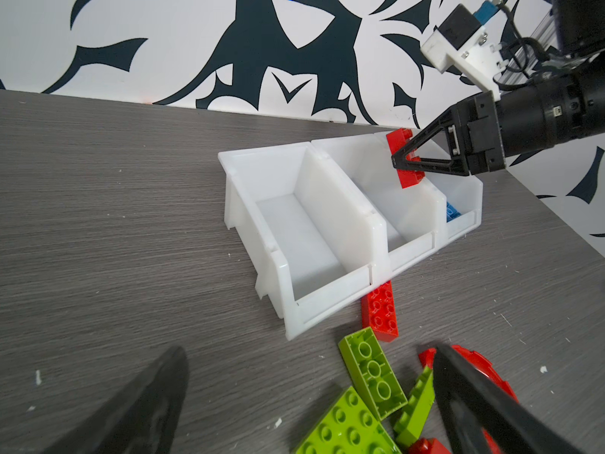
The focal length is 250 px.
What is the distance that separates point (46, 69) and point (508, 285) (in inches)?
30.27

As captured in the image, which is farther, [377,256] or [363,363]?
[377,256]

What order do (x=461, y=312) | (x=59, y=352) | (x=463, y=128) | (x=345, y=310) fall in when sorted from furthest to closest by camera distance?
1. (x=461, y=312)
2. (x=345, y=310)
3. (x=463, y=128)
4. (x=59, y=352)

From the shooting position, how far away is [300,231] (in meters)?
0.34

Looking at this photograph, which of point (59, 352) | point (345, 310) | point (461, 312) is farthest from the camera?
point (461, 312)

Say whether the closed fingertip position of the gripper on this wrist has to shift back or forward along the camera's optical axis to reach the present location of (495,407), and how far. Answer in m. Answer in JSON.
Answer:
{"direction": "back", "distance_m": 0.036}

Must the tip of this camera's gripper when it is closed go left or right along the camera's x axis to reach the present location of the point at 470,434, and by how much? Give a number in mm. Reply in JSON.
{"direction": "right", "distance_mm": 45}

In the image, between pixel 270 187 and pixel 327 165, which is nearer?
pixel 327 165

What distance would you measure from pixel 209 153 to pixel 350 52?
34.8cm

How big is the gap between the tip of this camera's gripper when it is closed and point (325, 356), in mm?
171

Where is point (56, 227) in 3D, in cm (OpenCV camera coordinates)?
(-24.8, 0.0, 26.0)

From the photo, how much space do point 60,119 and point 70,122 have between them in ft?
0.04

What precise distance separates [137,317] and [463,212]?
457 millimetres

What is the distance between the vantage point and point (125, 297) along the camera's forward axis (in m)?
0.24

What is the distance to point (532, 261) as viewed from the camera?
0.44 metres

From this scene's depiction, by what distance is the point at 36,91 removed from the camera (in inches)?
15.75

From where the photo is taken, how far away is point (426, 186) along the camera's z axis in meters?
0.33

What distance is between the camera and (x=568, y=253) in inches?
19.06

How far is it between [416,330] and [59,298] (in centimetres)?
35.2

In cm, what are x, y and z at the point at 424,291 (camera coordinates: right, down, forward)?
(16.0, 7.8, 33.2)

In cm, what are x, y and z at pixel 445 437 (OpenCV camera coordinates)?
(13.1, 17.9, 23.6)

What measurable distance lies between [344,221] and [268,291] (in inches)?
4.41

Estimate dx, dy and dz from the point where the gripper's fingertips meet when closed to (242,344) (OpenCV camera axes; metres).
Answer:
(-0.056, 0.053, 0.142)

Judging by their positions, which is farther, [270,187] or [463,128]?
[270,187]

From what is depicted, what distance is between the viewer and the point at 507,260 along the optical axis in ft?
1.37

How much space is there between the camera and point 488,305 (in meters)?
0.35

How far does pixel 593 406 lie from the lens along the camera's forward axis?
293mm
